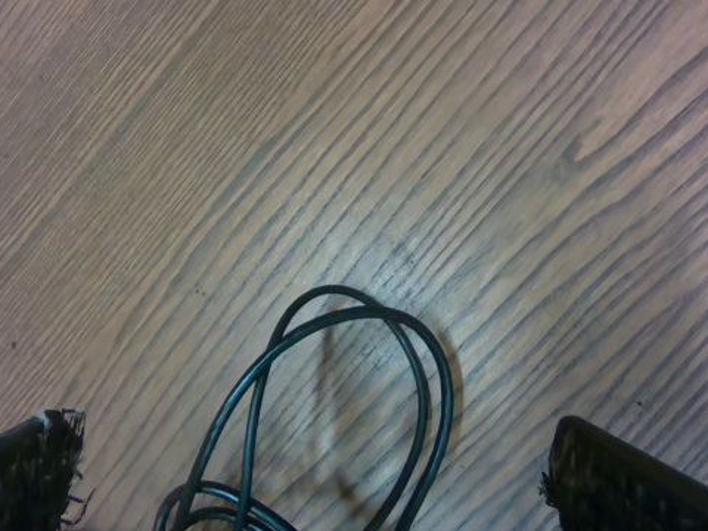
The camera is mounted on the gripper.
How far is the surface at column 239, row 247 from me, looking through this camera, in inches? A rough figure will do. about 10 inches
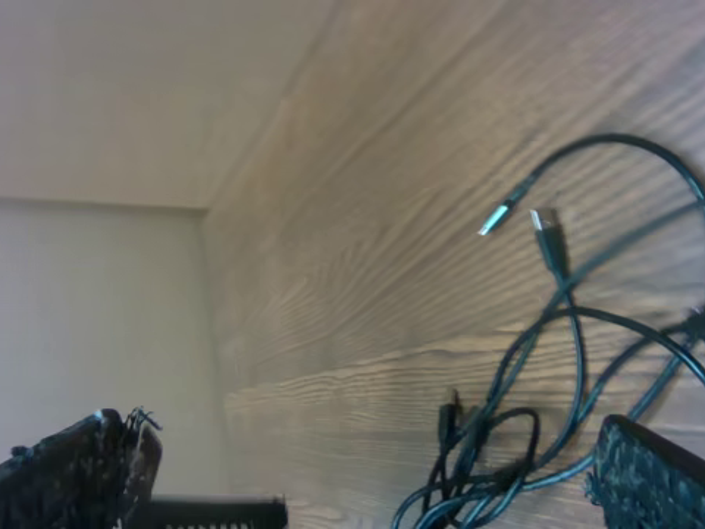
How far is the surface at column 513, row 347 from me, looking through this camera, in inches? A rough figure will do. about 13 inches
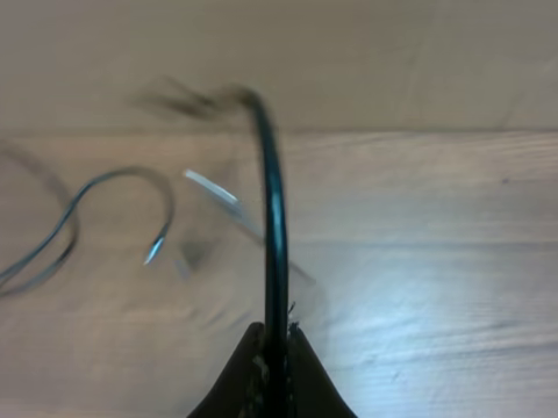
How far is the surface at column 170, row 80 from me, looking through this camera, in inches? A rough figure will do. about 18 inches
